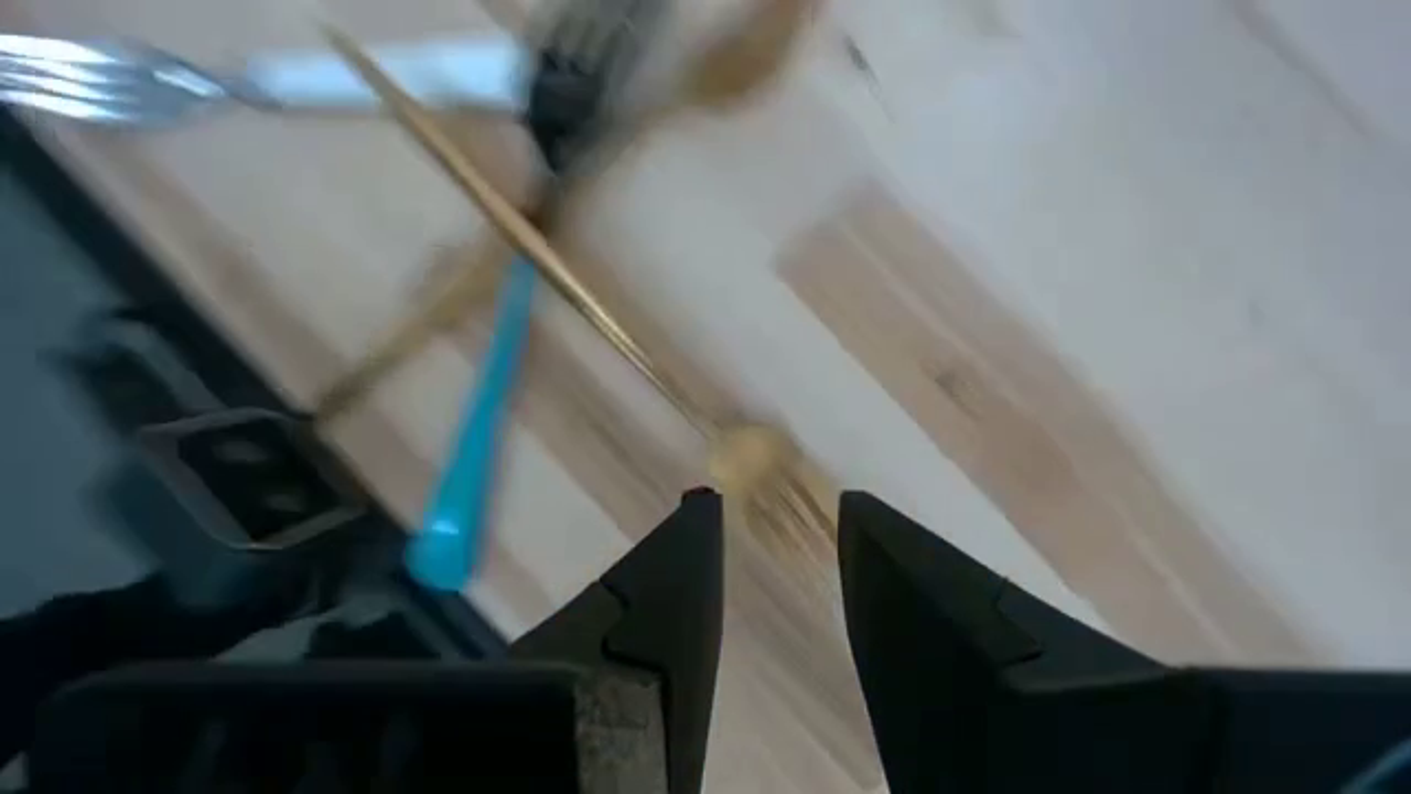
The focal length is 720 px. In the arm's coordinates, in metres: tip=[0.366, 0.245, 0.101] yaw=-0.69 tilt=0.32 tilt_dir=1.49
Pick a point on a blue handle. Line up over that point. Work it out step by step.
Blue handle: pixel (477, 442)
Going straight down, the gripper lands at: (822, 433)
Offset right in the picture: about -0.101 m
Offset up in the picture: about -0.004 m
Picture right, in the arm's axes = (cos(yaw), sin(yaw)) = (cos(-0.69), sin(-0.69)) = (0.771, -0.637)
Picture up, in the arm's axes = (-sin(yaw), cos(yaw)) = (0.637, 0.771)
Move = offset right * picture right + offset up * picture up = -0.101 * (0.771, -0.637) + (-0.004) * (0.637, 0.771) = (-0.080, 0.061) m
New position = tip + move = (0.366, 0.245) + (-0.080, 0.061) = (0.286, 0.306) m
Distance to move = sqrt((-0.080)^2 + 0.061^2) = 0.101 m
Lined up before the move (within 0.02 m)? 0.101 >= 0.02, so no
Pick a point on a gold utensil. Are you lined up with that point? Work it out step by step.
Gold utensil: pixel (750, 459)
Going straight down, the gripper lands at: (822, 433)
Offset right in the picture: about -0.021 m
Offset up in the picture: about -0.008 m
Picture right, in the arm's axes = (cos(yaw), sin(yaw)) = (cos(-0.69), sin(-0.69)) = (0.771, -0.637)
Picture up, in the arm's axes = (-sin(yaw), cos(yaw)) = (0.637, 0.771)
Move = offset right * picture right + offset up * picture up = -0.021 * (0.771, -0.637) + (-0.008) * (0.637, 0.771) = (-0.021, 0.007) m
New position = tip + move = (0.366, 0.245) + (-0.021, 0.007) = (0.345, 0.252) m
Distance to move = sqrt((-0.021)^2 + 0.007^2) = 0.022 m
Lined up (within 0.02 m)? 0.022 >= 0.02, so no
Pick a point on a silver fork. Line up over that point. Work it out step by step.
Silver fork: pixel (133, 82)
Going straight down, the gripper lands at: (822, 433)
Offset right in the picture: about -0.213 m
Offset up in the picture: about 0.106 m
Picture right, in the arm's axes = (cos(yaw), sin(yaw)) = (cos(-0.69), sin(-0.69)) = (0.771, -0.637)
Picture up, in the arm's axes = (-sin(yaw), cos(yaw)) = (0.637, 0.771)
Move = offset right * picture right + offset up * picture up = -0.213 * (0.771, -0.637) + 0.106 * (0.637, 0.771) = (-0.097, 0.217) m
New position = tip + move = (0.366, 0.245) + (-0.097, 0.217) = (0.269, 0.462) m
Distance to move = sqrt((-0.097)^2 + 0.217^2) = 0.238 m
Lined up before the move (within 0.02 m)? 0.238 >= 0.02, so no
